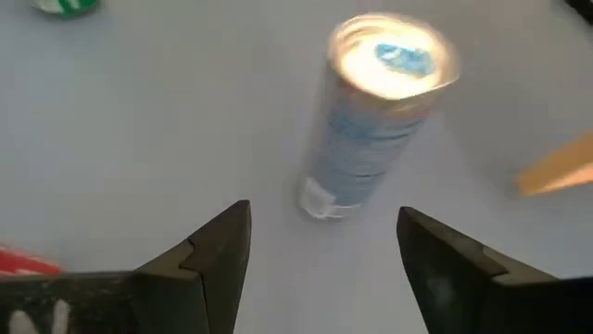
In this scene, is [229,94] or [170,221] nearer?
[170,221]

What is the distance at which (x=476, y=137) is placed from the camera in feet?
0.961

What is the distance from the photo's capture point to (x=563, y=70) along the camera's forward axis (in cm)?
35.9

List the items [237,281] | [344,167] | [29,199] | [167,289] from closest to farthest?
[167,289]
[237,281]
[344,167]
[29,199]

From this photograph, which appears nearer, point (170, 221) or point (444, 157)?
point (170, 221)

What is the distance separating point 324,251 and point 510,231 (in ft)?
0.525

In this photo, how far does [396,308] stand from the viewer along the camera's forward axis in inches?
8.14

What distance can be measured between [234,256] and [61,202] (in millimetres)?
204

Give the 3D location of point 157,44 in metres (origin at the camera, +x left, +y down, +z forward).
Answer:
(0.142, -0.123, 0.299)

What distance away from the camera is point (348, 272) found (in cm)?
21.5

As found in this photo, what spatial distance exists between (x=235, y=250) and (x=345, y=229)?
0.159 m

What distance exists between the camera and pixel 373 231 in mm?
233

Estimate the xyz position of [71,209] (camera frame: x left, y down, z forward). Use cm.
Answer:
(16.4, 2.9, 21.4)

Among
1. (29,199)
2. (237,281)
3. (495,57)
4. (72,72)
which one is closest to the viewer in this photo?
(237,281)

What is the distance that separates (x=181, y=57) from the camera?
0.969ft

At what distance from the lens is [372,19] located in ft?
0.476

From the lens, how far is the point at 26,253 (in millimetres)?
196

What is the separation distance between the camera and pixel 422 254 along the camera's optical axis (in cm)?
8.7

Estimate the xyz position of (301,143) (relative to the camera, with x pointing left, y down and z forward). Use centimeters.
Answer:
(-0.2, -2.2, 26.5)

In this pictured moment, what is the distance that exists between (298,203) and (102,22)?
27.4 cm

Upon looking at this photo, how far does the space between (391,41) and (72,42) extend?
0.305 m

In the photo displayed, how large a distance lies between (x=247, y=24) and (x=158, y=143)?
0.562ft

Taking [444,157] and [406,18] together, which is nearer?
[444,157]
